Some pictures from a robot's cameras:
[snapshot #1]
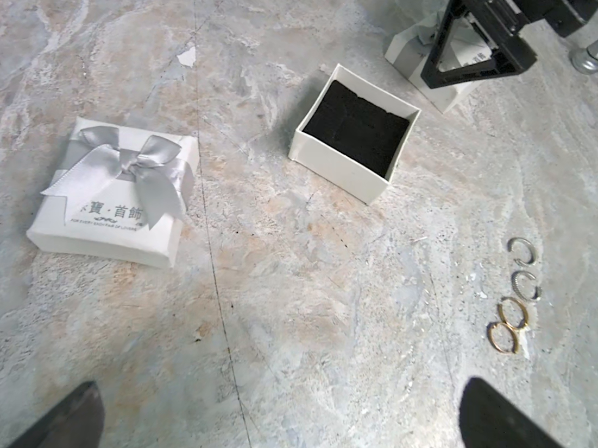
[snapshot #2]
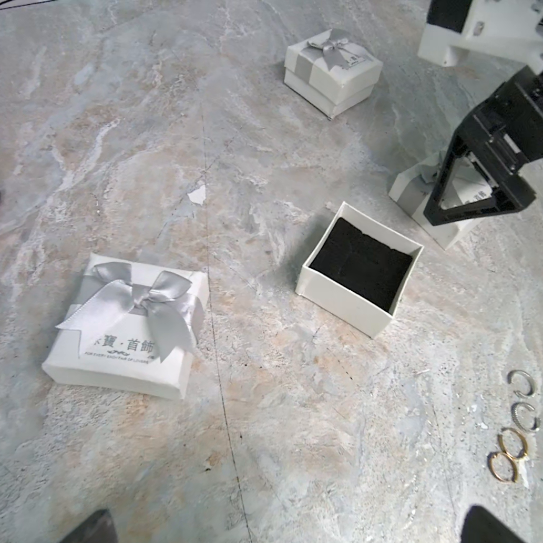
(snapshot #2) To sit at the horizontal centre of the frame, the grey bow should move right.
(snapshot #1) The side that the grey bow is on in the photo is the left.
